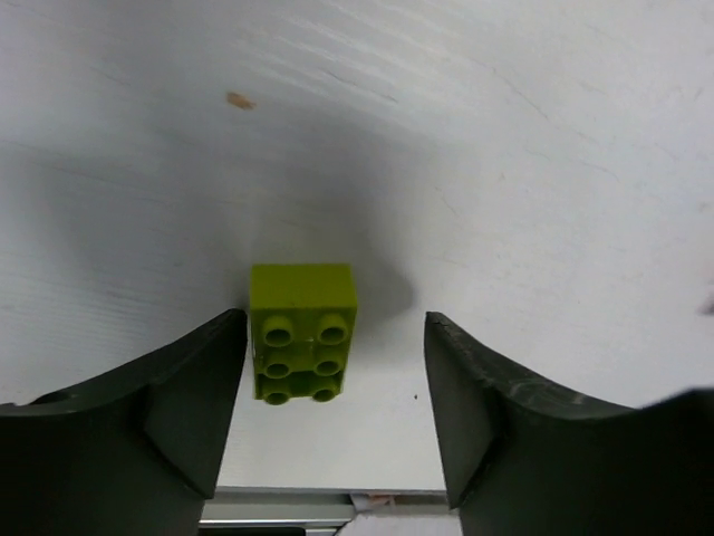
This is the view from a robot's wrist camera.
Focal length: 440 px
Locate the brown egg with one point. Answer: Brown egg not visible.
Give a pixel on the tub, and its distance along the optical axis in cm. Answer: Not in this picture.
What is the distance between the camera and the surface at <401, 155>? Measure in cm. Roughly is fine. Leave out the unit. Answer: 12
